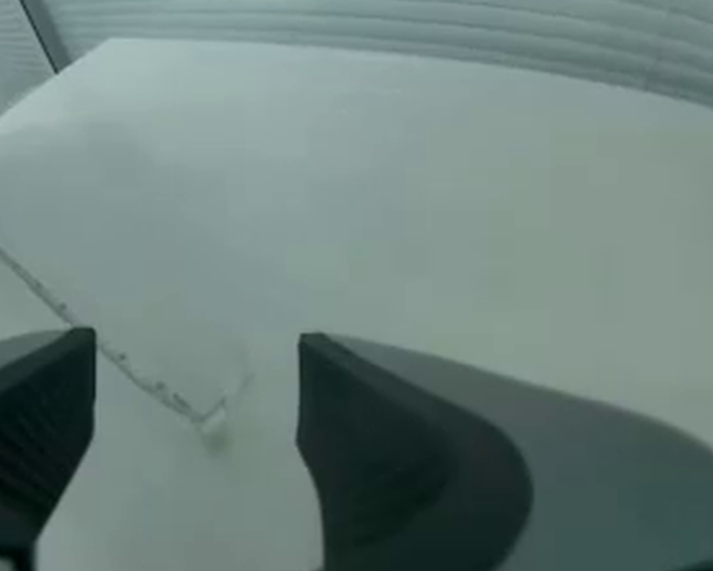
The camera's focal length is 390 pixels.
**Tell me how far it is between the point at (135, 94) and the point at (316, 171). Give it in centimetres.**
20.7

**Estimate the distance from the camera to the point at (202, 21). Give it in centimetres.**
38.4

**How far is the point at (135, 94) from where the picture was taken (centimetres)?**
28.8

**Would you say the point at (251, 151) or the point at (231, 350) is farther from the camera?**
point at (251, 151)

**how far away is the point at (114, 16) from the camera in this shot
Give it in centimetres.**
39.6

**what is distance of the point at (316, 171) to the camera
Give it in centimetres.**
23.8

**What depth does the camera see the point at (29, 298) at (centimetres)?**
18.1

